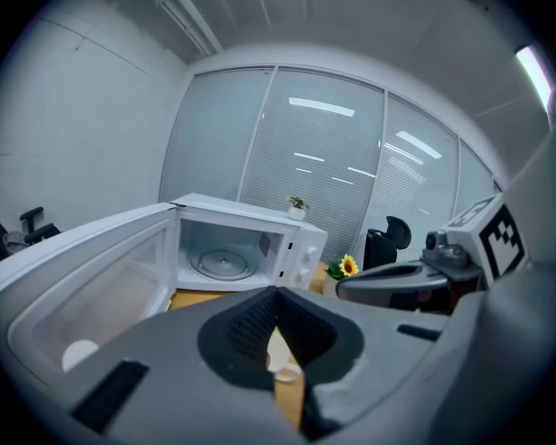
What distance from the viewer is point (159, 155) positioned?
119.0 cm

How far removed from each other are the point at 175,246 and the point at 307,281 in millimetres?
410

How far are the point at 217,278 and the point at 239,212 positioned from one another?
0.676 ft

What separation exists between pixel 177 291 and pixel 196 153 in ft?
4.47

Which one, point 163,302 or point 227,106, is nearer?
point 163,302

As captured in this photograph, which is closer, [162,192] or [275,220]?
[275,220]

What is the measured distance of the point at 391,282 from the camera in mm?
92

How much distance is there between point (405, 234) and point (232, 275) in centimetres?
90.0

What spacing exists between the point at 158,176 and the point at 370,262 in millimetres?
2261

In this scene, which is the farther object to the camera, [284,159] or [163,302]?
[284,159]

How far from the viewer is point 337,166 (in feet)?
3.33

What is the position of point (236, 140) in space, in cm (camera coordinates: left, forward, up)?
(38.0, 111.1, 75.3)

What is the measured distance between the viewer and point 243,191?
1170 millimetres

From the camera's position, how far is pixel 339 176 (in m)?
1.02

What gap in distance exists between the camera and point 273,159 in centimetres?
109.1

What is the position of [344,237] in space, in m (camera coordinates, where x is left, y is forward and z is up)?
(-0.563, 1.087, -0.129)

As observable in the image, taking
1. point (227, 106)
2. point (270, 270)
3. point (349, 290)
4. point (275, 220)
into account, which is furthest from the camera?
point (227, 106)

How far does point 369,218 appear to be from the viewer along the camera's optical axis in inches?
40.04

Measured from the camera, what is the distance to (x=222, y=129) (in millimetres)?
1116

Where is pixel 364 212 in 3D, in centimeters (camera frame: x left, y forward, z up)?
(-72.1, 102.7, 7.6)

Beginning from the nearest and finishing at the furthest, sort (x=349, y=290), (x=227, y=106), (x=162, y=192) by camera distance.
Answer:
(x=349, y=290)
(x=227, y=106)
(x=162, y=192)

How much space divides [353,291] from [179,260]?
0.48 meters

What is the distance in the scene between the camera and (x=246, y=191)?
116.5 cm
